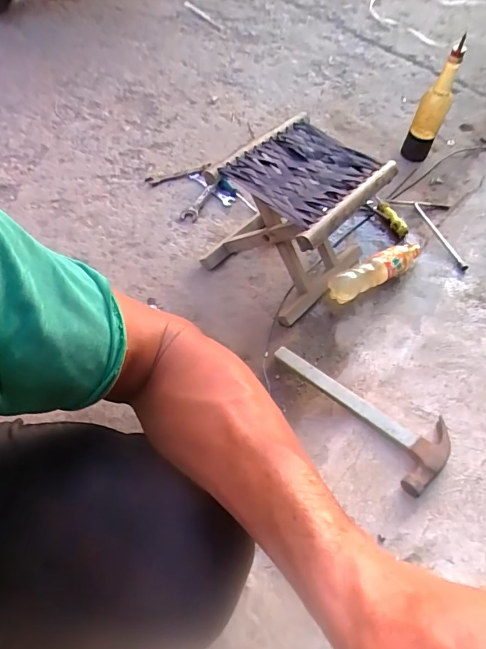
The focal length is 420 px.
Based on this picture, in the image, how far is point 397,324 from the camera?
83.0 centimetres

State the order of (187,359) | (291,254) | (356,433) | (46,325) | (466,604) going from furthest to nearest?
1. (291,254)
2. (356,433)
3. (187,359)
4. (46,325)
5. (466,604)

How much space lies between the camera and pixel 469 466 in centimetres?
61.3

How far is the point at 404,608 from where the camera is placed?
0.529 feet

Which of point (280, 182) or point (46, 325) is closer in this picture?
point (46, 325)

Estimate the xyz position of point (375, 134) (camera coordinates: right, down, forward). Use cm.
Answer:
(41.2, -59.0, 129.6)

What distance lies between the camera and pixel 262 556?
1.836 ft

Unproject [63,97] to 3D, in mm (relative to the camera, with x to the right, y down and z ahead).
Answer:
(-572, -722, 1330)

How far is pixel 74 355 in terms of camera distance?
251 mm

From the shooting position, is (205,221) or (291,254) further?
(205,221)

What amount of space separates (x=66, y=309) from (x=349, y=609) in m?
0.21

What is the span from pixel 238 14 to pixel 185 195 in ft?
3.92

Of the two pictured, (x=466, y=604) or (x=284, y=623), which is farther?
(x=284, y=623)

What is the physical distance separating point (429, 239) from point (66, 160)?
98.2cm

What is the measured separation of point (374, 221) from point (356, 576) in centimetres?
96.1

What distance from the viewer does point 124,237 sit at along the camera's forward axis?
98.5 centimetres

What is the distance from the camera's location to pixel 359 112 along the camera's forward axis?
1344 mm

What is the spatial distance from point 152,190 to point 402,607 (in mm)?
1048

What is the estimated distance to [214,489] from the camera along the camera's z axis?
26.6 centimetres

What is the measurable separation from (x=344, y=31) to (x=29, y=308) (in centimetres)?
180.7

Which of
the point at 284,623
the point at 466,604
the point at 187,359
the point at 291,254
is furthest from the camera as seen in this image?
the point at 291,254

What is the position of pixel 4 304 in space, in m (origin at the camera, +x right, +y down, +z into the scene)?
(-0.125, -0.010, 0.218)

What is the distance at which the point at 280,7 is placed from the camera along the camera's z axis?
1.81 m
